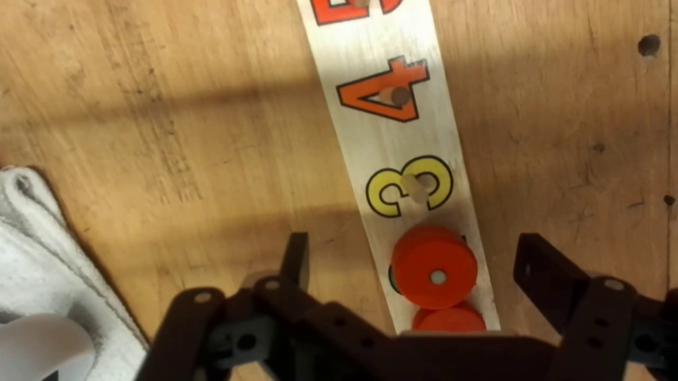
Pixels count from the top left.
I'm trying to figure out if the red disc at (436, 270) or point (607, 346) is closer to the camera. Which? Point (607, 346)
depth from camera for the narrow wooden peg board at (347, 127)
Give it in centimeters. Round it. 19 centimeters
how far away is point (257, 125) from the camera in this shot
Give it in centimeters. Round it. 19 centimeters
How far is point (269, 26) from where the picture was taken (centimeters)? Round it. 18 centimeters
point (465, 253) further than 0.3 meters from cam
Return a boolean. False
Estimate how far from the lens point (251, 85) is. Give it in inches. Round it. 7 inches
